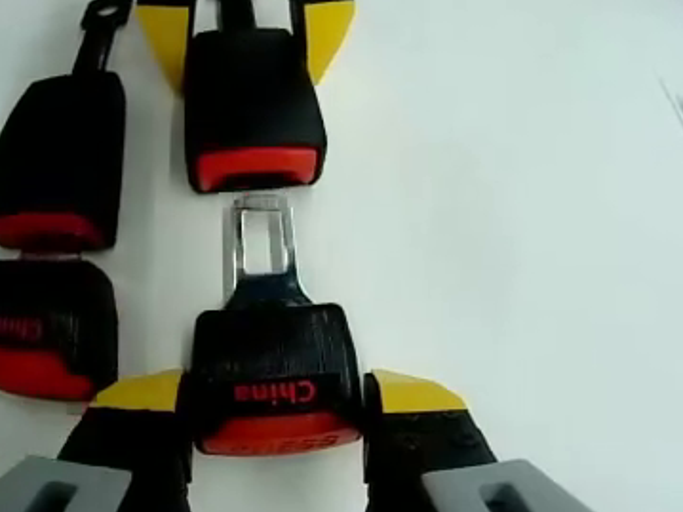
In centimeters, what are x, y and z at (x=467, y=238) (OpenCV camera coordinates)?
(5.7, -0.7, 17.7)

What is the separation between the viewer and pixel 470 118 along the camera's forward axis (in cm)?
20.4

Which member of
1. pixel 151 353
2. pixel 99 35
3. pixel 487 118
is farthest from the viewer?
pixel 487 118

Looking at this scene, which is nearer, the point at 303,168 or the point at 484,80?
the point at 303,168

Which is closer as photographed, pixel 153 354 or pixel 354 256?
pixel 153 354

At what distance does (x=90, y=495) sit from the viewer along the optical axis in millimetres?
51

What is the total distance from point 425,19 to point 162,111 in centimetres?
17.0

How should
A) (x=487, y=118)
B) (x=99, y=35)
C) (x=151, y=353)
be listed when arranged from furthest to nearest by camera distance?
(x=487, y=118) > (x=99, y=35) > (x=151, y=353)

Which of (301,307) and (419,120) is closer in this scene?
(301,307)

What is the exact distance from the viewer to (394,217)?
17.1cm

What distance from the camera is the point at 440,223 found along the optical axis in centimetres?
17.6

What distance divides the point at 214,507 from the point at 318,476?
0.038 metres

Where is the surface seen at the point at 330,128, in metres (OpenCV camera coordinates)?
(-0.004, -0.058, 0.179)

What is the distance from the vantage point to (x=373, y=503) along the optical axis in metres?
0.082

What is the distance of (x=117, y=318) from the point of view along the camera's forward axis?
0.121 meters

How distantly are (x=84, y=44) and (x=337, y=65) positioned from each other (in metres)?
0.132

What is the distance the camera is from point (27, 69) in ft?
0.488

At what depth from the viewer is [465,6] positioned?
0.769ft

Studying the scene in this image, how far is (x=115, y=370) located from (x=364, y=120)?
151mm

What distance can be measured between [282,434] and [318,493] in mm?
36

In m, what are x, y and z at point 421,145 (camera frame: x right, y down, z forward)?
(0.040, -0.052, 0.189)

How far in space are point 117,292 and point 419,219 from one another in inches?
4.97

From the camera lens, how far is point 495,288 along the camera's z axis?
0.565ft
